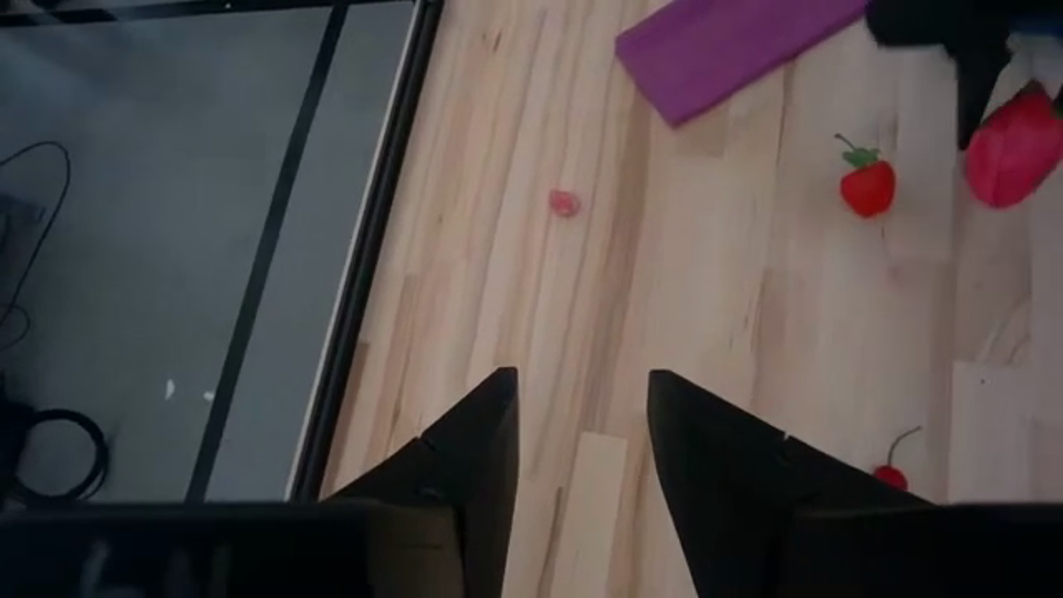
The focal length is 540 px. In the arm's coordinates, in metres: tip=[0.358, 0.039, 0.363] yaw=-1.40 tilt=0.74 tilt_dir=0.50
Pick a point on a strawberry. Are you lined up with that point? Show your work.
Strawberry: at (869, 183)
Going straight down, the gripper lands at: (677, 471)
Offset right in the picture: about 0.170 m
Offset up in the picture: about 0.214 m
Picture right, in the arm's axes = (cos(yaw), sin(yaw)) = (cos(-1.40), sin(-1.40)) = (0.170, -0.985)
Picture up, in the arm's axes = (-sin(yaw), cos(yaw)) = (0.985, 0.170)
Move = offset right * picture right + offset up * picture up = 0.170 * (0.170, -0.985) + 0.214 * (0.985, 0.170) = (0.240, -0.131) m
New position = tip + move = (0.358, 0.039) + (0.240, -0.131) = (0.598, -0.092) m
Length of the move = sqrt(0.240^2 + (-0.131)^2) = 0.273 m
Lined up (within 0.02 m)? 0.273 >= 0.02, so no
